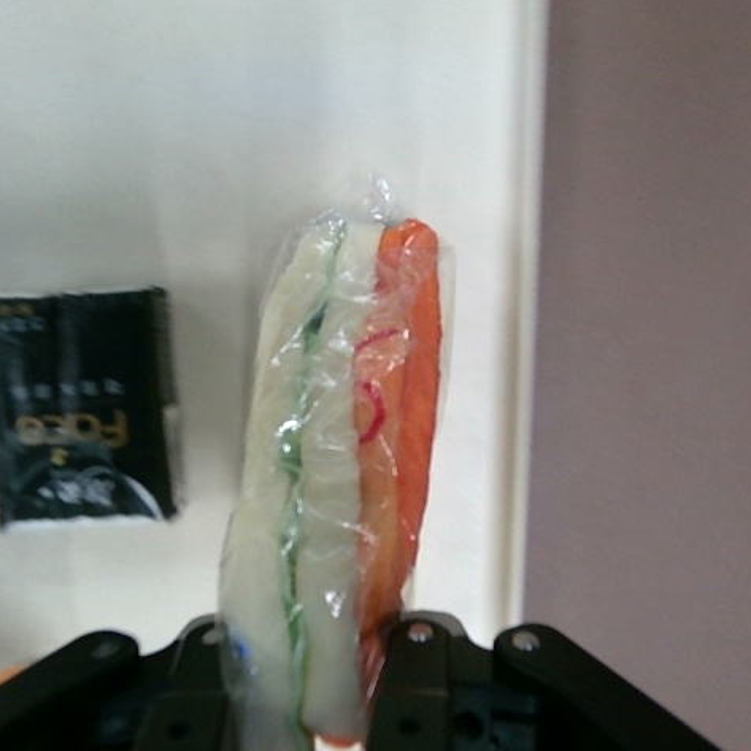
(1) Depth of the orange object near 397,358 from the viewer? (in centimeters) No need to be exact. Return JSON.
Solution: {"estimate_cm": 13}
